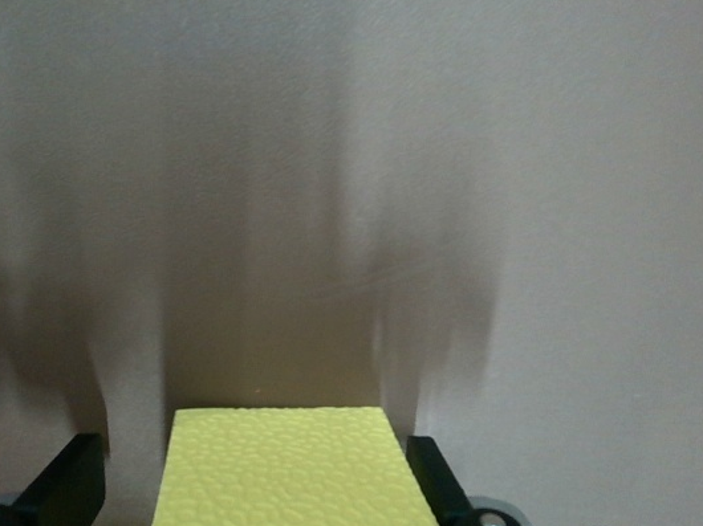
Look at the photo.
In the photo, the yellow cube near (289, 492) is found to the right of the gripper.
